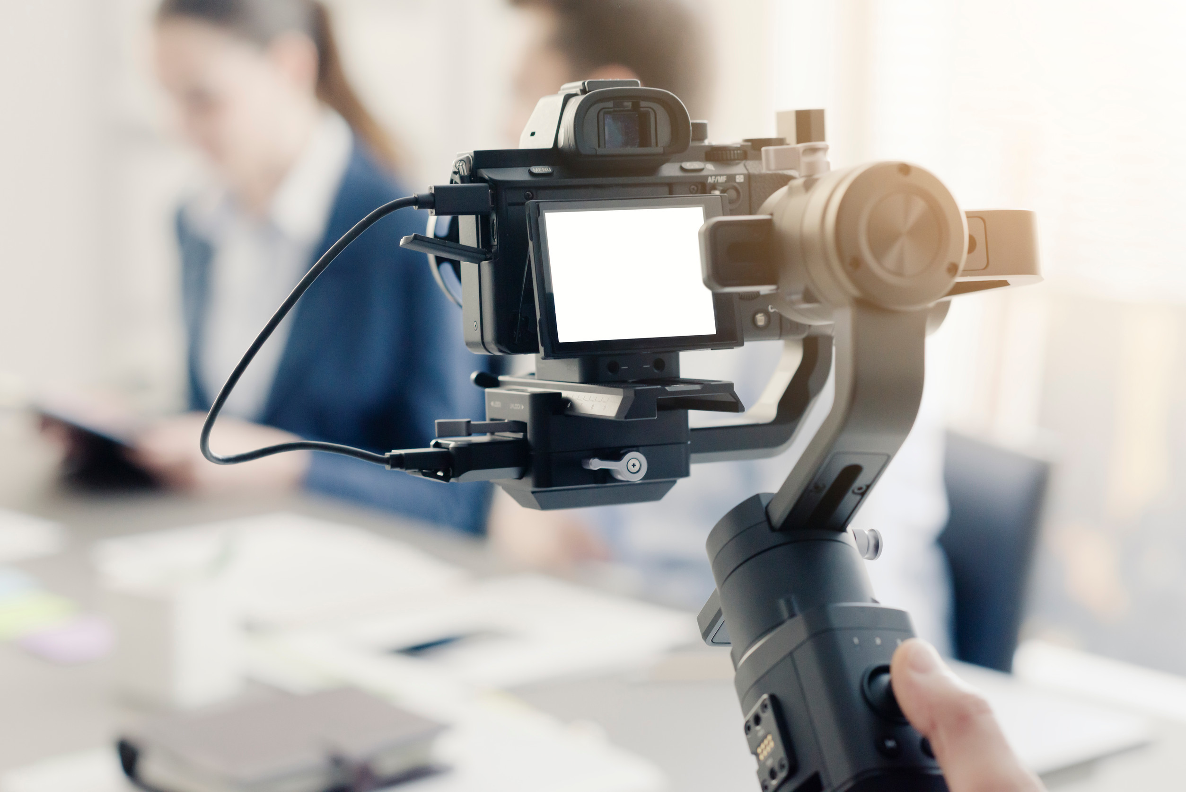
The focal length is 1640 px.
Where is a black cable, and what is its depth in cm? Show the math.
Position in the image: (272, 327)
Edges: (239, 462), (398, 199)
Span in the image = √((398 − 239)² + (462 − 199)²) = 307 px
True span ≈ 13.3 cm
Depth = focal length × true span ÷ span in the image = 1640 × 13.3 ÷ 307 = 71.0 cm
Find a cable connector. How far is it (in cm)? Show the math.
Position in the image: (457, 200)
Edges: (417, 200), (492, 200)
Span in the image = 492 − 417 = 75 px
True span ≈ 3.3 cm
Depth = focal length × true span ÷ span in the image = 1640 × 3.3 ÷ 75 = 72.2 cm
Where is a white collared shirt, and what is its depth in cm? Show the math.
Position in the image: (263, 265)
Edges: (211, 398), (328, 111)
Span in the image = √((328 − 211)² + (398 − 111)²) = 310 px
True span ≈ 42.8 cm
Depth = focal length × true span ÷ span in the image = 1640 × 42.8 ÷ 310 = 226.4 cm
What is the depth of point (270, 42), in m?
2.047
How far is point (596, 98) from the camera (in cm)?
71.9
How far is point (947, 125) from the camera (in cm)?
185.6
